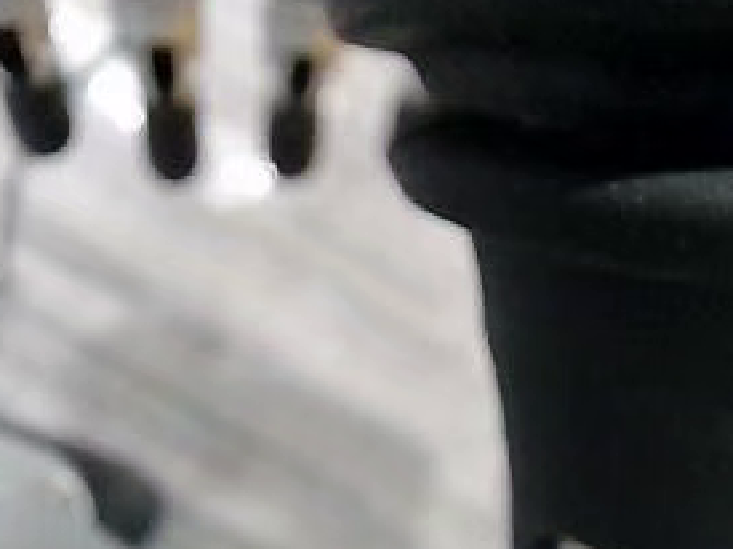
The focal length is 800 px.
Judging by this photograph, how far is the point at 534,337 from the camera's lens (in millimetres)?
78

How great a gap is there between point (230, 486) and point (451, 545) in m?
0.19

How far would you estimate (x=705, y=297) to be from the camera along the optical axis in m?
0.07

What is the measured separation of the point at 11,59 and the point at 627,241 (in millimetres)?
158

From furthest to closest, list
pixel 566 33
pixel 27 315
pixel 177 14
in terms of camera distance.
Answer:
pixel 27 315
pixel 177 14
pixel 566 33

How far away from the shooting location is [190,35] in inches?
7.46

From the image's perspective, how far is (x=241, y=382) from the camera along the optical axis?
0.60 metres

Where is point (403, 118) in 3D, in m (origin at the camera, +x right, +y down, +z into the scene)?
(0.003, -0.016, 0.088)

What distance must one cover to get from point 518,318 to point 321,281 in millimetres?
577

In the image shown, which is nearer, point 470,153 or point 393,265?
point 470,153

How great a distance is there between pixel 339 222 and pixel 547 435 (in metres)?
0.60

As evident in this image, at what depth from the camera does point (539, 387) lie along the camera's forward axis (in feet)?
0.26

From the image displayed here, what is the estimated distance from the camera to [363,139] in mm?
699

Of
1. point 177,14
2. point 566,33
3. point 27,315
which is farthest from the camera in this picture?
point 27,315

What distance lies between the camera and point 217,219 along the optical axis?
62.4 centimetres

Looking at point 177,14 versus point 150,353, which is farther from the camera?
point 150,353

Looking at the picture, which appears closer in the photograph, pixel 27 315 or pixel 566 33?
pixel 566 33

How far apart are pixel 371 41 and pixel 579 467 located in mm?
45

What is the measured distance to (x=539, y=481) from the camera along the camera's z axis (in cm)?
8.1

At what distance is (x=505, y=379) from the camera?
0.08 metres

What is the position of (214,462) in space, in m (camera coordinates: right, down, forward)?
(-0.111, 0.139, 0.583)

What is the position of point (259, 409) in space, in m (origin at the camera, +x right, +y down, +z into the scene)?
(-0.080, 0.103, 0.608)

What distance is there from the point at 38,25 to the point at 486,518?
0.59m
